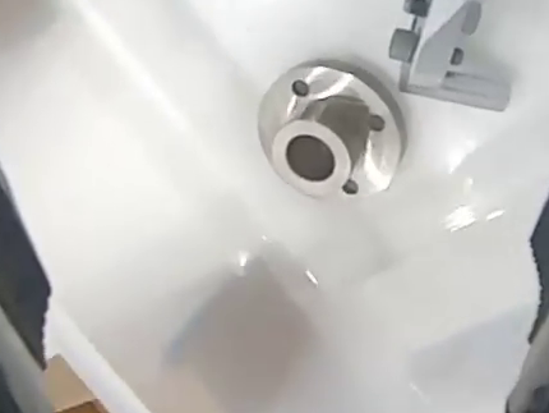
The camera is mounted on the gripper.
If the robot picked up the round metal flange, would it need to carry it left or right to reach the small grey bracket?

right

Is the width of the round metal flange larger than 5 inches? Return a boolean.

false

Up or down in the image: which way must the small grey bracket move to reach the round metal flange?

down

